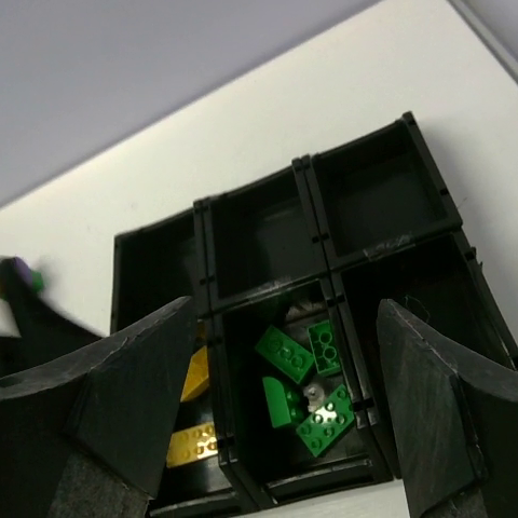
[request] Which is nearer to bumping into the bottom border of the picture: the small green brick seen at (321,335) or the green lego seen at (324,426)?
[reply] The green lego
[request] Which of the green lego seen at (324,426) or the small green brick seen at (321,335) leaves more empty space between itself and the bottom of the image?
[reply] The small green brick
